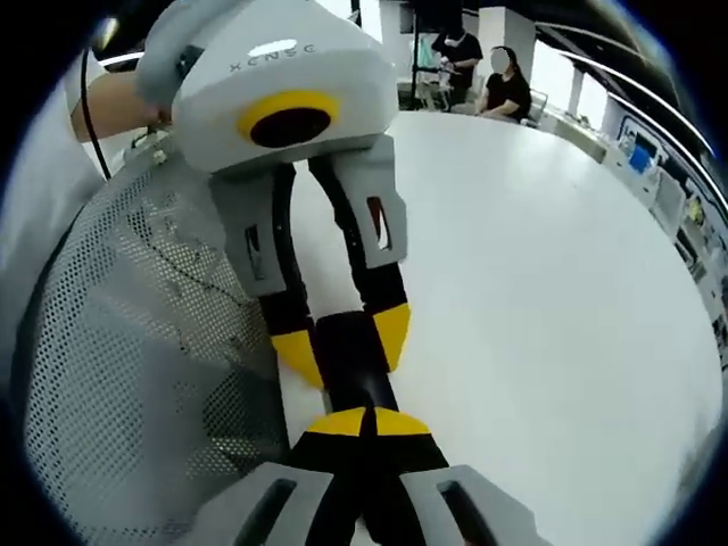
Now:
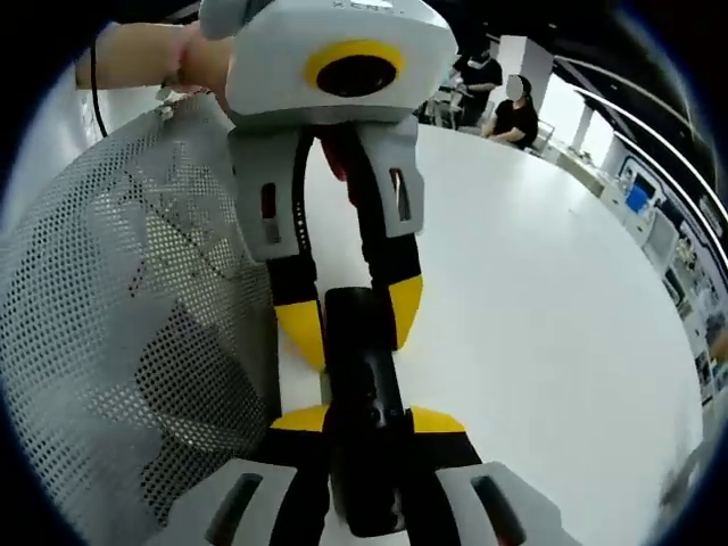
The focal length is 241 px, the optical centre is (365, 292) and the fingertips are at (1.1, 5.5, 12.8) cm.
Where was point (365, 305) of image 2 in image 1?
[355, 331]
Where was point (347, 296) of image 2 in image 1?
[338, 323]
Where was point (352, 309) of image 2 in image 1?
[342, 336]
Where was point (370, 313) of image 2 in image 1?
[360, 339]
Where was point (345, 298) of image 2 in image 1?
[336, 325]
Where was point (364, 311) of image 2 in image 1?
[354, 337]
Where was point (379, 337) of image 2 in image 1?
[370, 361]
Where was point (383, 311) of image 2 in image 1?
[372, 338]
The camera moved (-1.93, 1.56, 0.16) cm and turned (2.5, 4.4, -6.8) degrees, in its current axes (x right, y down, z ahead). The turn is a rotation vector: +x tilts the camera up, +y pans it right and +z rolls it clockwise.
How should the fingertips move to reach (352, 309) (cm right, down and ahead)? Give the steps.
Same point in image 1: (342, 336)
Lens distortion: small
Corrected for the turn = (342, 336) rotated by (-2.5, -4.4, 6.8) degrees = (317, 343)
Disparity in x = 317 − 352 = -35 px
Pixels from centre = 317 − 365 = -48 px
Depth = (focal length × move right − pixels from centre × move ahead) / disparity = (241 × (-1.93) − (-48) × 0.16) / (-35) = (-465.13 − (-7.68)) / (-35) = -457.45 / (-35) = 13.1 cm
Right of the camera = (x − centre x) × depth / focal length = (352 − 365) × 13.1 / 241 = -0.7 cm
Down from the camera = (y − centre y) × depth / focal length = (309 − 292) × 13.1 / 241 = 0.9 cm
From the fingertips = (right, down, depth) − fingertips = (-0.7, 0.9, 13.1) − (1.1, 5.5, 12.8) = (-1.8, -4.6, 0.3) cm
If I closed now, would that point be between the fingertips? no
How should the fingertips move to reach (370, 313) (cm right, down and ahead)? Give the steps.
Same point in image 1: (360, 339)
Lens distortion: small
Corrected for the turn = (360, 339) rotated by (-2.5, -4.4, 6.8) degrees = (335, 348)
Disparity in x = 335 − 370 = -35 px
Pixels from centre = 335 − 365 = -30 px
Depth = (focal length × move right − pixels from centre × move ahead) / disparity = (241 × (-1.93) − (-30) × 0.16) / (-35) = (-465.13 − (-4.8)) / (-35) = -460.33 / (-35) = 13.2 cm
Right of the camera = (x − centre x) × depth / focal length = (370 − 365) × 13.2 / 241 = 0.3 cm
Down from the camera = (y − centre y) × depth / focal length = (313 − 292) × 13.2 / 241 = 1.2 cm
From the fingertips = (right, down, depth) − fingertips = (0.3, 1.2, 13.2) − (1.1, 5.5, 12.8) = (-0.8, -4.3, 0.4) cm
If I closed now, would that point be between the fingertips? no
